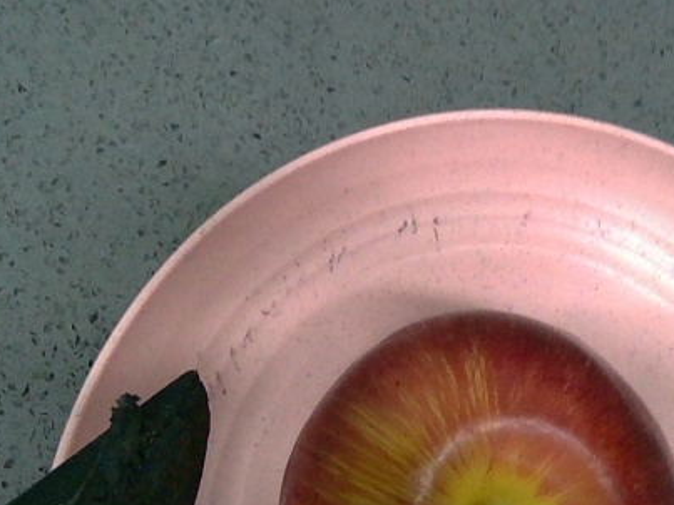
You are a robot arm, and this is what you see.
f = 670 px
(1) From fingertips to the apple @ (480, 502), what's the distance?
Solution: 1.9 centimeters
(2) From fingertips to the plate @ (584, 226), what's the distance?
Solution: 10.9 centimeters
